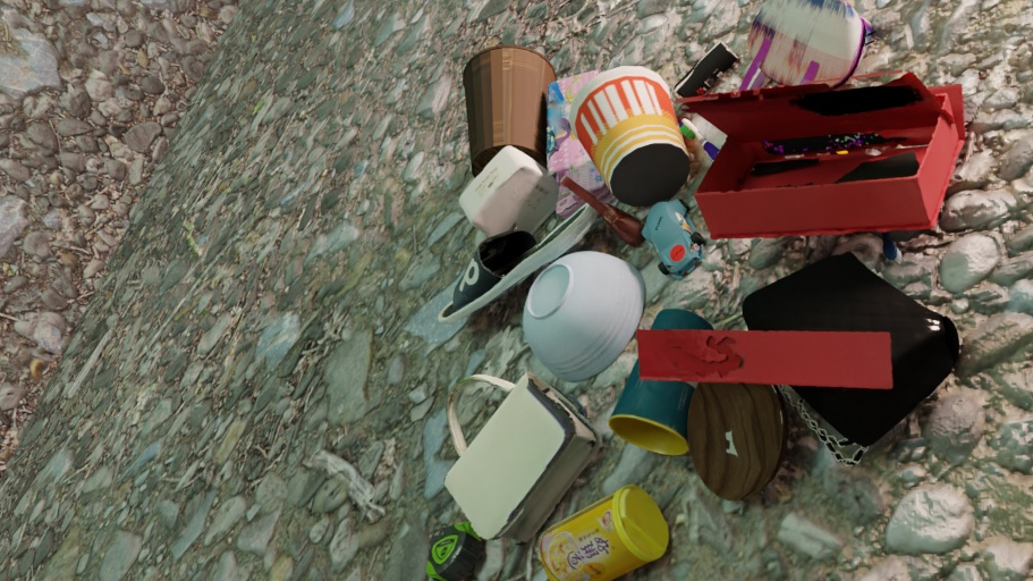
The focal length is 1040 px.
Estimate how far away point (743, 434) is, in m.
0.874
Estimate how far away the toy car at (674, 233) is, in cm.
112.3
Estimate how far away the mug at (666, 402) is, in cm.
97.8
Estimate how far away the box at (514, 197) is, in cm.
134.3
